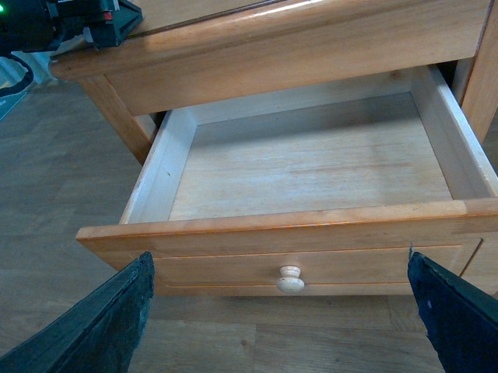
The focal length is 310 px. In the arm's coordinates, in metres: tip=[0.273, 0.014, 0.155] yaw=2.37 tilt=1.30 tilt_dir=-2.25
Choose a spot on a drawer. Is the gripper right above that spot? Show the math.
Drawer: pixel (272, 221)
Spot straight below the gripper: below the picture
Gap right in the picture ≈ -0.019 m
Gap up in the picture ≈ 0.094 m
Picture right, in the arm's axes = (cos(yaw), sin(yaw)) = (cos(2.37), sin(2.37)) = (-0.717, 0.697)
Picture up, in the arm's axes = (-sin(yaw), cos(yaw)) = (-0.697, -0.717)
Move = gap right × picture right + gap up × picture up = -0.019 × (-0.717, 0.697) + 0.094 × (-0.697, -0.717) = (-0.052, -0.081) m
Target = tip + move = (0.273, 0.014) + (-0.052, -0.081) = (0.221, -0.067) m
Distance to move = √((-0.052)² + (-0.081)²) = 0.096 m
Lined up (within 0.02 m)? 0.096 ≥ 0.02, so no
